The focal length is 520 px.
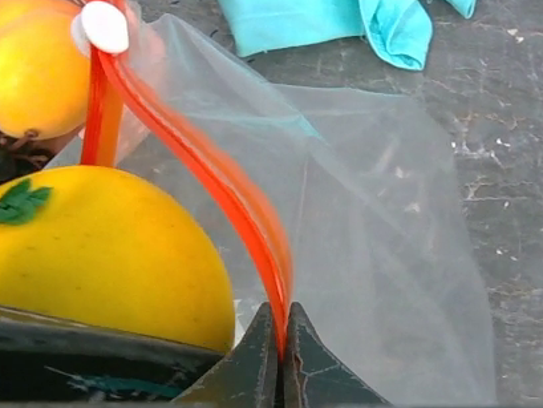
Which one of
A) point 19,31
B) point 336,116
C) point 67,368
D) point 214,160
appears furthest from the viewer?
point 336,116

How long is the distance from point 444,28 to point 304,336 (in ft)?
1.028

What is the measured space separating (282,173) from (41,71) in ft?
0.495

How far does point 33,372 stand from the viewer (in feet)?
0.266

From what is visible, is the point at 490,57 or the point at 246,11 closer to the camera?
the point at 246,11

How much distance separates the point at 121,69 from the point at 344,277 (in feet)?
0.709

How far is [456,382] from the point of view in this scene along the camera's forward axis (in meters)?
0.322

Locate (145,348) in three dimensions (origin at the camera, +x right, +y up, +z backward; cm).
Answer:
(-2.4, -2.7, -9.7)

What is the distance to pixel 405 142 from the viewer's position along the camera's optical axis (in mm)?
349

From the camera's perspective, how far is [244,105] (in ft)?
1.156

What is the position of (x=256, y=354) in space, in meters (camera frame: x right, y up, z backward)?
(-0.003, -0.030, -0.101)

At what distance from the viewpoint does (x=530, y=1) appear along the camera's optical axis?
0.367 meters

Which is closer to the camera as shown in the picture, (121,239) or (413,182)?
(121,239)

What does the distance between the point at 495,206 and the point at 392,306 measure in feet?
0.322

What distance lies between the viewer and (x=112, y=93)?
0.529ft

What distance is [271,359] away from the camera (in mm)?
100

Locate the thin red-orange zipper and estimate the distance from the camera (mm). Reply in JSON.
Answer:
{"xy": [215, 174], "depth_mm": 127}

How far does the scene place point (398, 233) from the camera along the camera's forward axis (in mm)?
337
